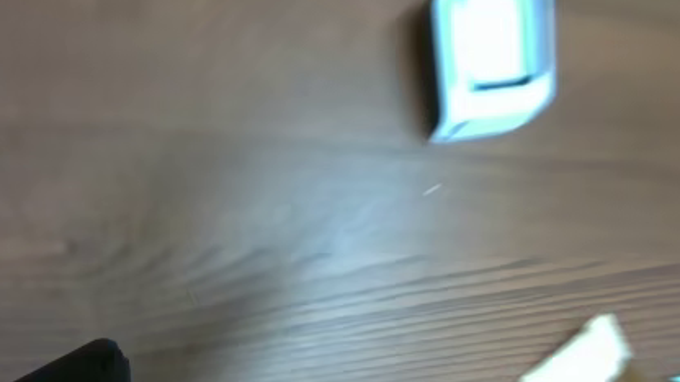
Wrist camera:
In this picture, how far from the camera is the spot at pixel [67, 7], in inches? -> 17.5in
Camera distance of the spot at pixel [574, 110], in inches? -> 20.5in
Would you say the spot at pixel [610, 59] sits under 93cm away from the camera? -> yes
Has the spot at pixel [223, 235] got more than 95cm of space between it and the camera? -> no
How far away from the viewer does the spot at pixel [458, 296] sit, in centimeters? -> 46.3cm
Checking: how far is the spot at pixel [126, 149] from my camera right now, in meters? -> 0.433m
